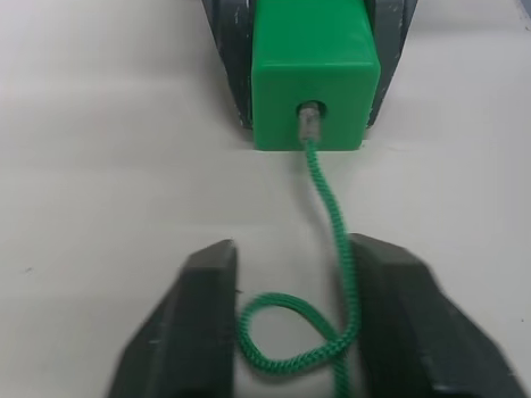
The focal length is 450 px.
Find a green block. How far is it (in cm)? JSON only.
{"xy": [314, 50], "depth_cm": 10.2}
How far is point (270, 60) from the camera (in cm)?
10.1
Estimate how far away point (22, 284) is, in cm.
10.3
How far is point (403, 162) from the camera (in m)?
0.116
